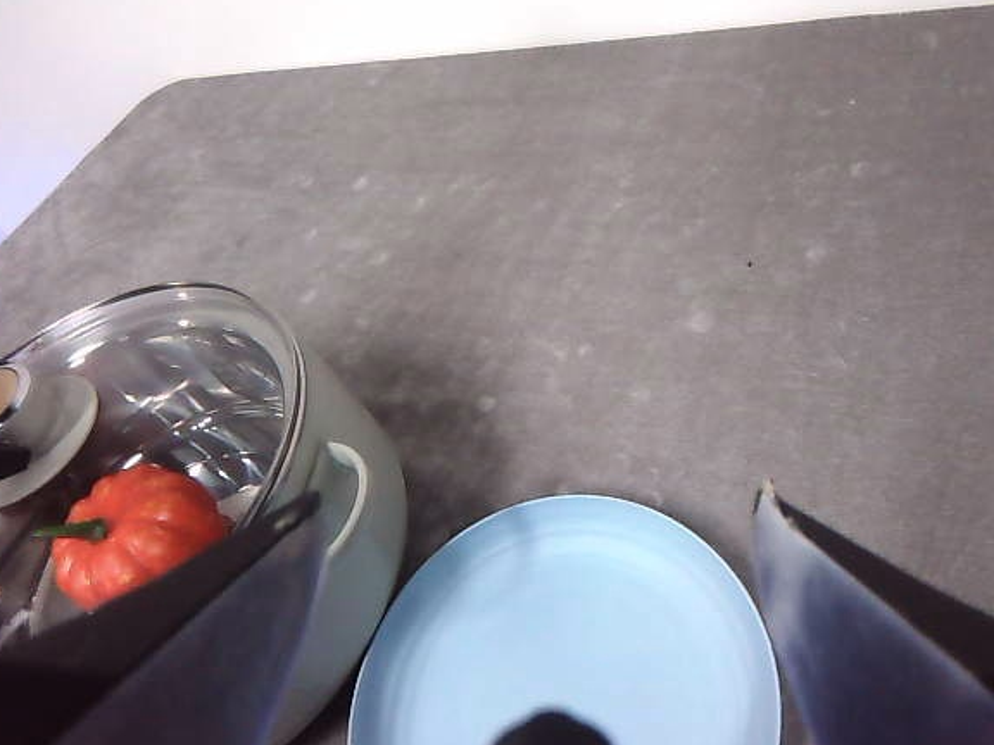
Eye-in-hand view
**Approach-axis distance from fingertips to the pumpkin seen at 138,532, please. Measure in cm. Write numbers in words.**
Twenty-one centimetres.

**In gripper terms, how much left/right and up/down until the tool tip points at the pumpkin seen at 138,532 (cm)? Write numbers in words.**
Twenty centimetres left and fifteen centimetres down.

